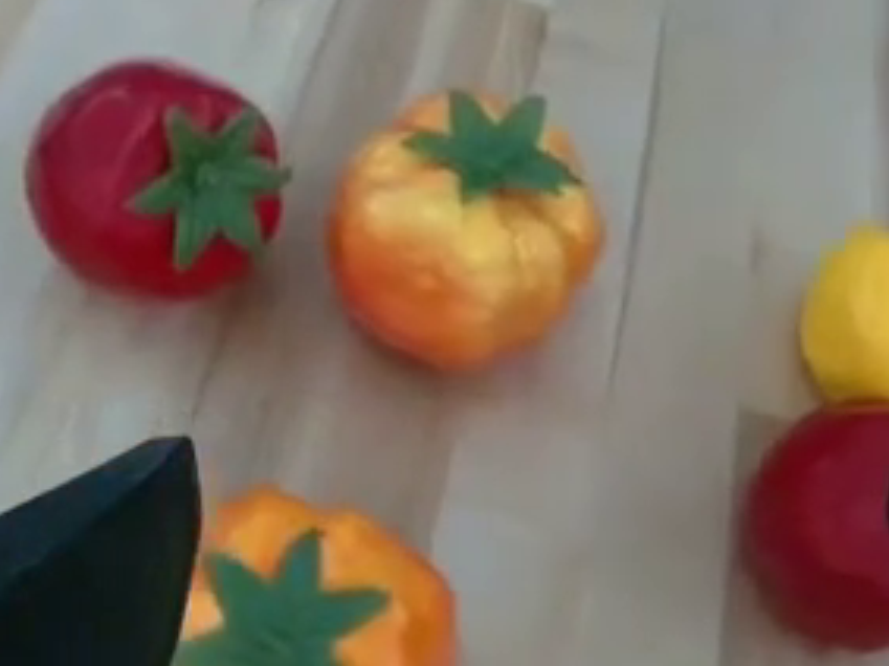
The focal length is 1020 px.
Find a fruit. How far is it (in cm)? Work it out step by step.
Location: (466, 224)
Edge pixels: (334, 278), (582, 179)
Span in pixels = √((582 - 334)² + (278 - 179)²) = 267 px
Real span ≈ 7.4 cm
Depth = focal length · real span / span in pixels = 1020 · 7.4 / 267 = 28.3 cm
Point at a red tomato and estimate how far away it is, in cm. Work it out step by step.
Location: (152, 174)
Edge pixels: (29, 155), (279, 201)
Span in pixels = √((279 - 29)² + (201 - 155)²) = 254 px
Real span ≈ 6.6 cm
Depth = focal length · real span / span in pixels = 1020 · 6.6 / 254 = 26.5 cm
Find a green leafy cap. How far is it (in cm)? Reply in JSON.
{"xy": [265, 658], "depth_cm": 21.1}
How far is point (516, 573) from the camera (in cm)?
28.8
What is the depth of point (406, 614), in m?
0.222
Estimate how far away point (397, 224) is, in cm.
26.9
